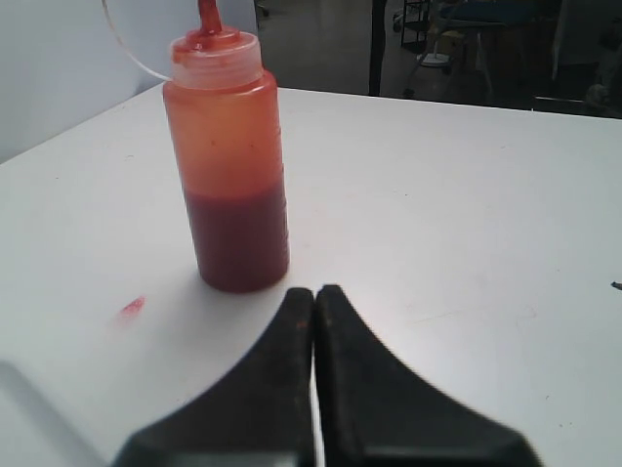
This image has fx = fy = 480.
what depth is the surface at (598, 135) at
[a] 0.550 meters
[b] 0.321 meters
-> [a] 0.550 meters
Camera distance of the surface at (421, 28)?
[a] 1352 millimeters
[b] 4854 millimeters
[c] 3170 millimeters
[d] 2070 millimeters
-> [c] 3170 millimeters
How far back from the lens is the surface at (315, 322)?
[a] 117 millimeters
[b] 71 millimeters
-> [a] 117 millimeters
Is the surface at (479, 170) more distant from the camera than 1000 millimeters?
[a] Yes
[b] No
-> [b] No
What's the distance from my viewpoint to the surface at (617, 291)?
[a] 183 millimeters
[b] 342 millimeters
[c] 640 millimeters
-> [b] 342 millimeters
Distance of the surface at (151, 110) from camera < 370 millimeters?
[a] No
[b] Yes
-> [a] No
